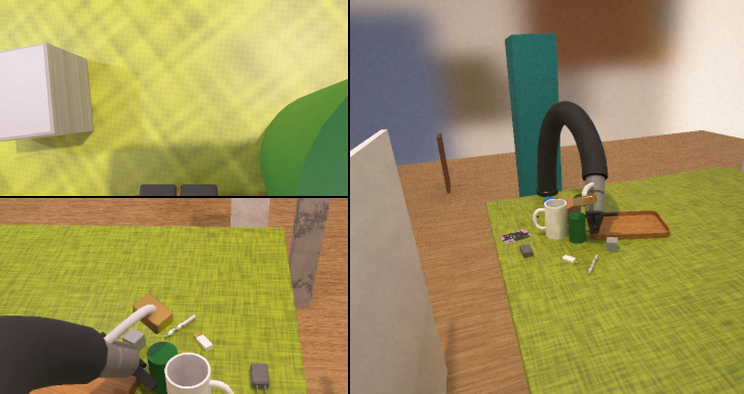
What's the depth of the spot at pixel (x=175, y=137) in this frame?
[1] 124 mm
[2] 189 mm
-> 1
distance from camera to the spot at pixel (x=135, y=52)?
[1] 129 mm
[2] 36 mm
[3] 68 mm
-> 1
How far does the cube at (x=43, y=93) lie from the point of view of this shot?
[1] 51 mm
[2] 104 mm
-> 2
Give me the range from the camera to the spot at pixel (x=6, y=10).
[1] 143 mm
[2] 288 mm
-> 1
Say the depth of the spot at pixel (x=290, y=72).
[1] 189 mm
[2] 117 mm
[3] 492 mm
[4] 305 mm
-> 2
How far do you reckon the spot at pixel (x=290, y=72) is from the cube at (x=43, y=93)?
[1] 159 mm
[2] 84 mm
-> 2
